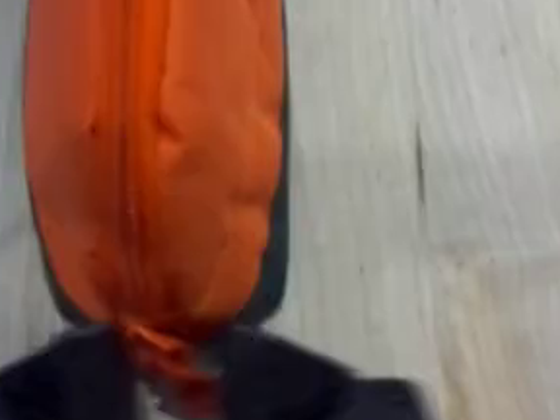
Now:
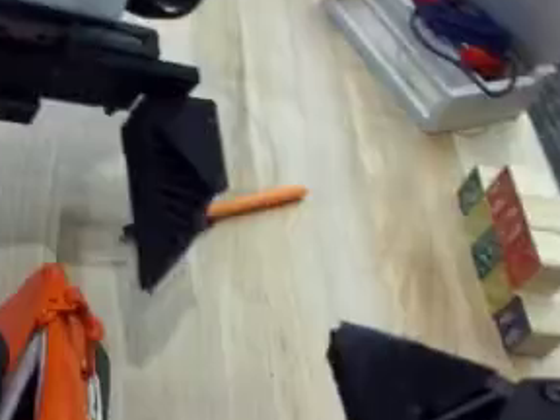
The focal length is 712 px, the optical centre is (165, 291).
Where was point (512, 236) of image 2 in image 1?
out of view
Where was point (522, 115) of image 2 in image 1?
out of view
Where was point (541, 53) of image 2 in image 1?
out of view
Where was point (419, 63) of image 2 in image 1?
out of view
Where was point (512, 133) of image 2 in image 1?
out of view
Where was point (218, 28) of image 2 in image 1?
out of view
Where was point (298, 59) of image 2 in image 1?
out of view
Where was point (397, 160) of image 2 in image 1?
out of view
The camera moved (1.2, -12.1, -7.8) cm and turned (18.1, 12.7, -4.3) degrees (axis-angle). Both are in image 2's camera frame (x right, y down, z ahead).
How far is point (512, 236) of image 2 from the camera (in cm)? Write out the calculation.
In image 1: out of view, so can't triangulate
Depth ≈ 48.2 cm
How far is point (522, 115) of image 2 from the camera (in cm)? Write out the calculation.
In image 1: out of view, so can't triangulate
Depth ≈ 63.5 cm
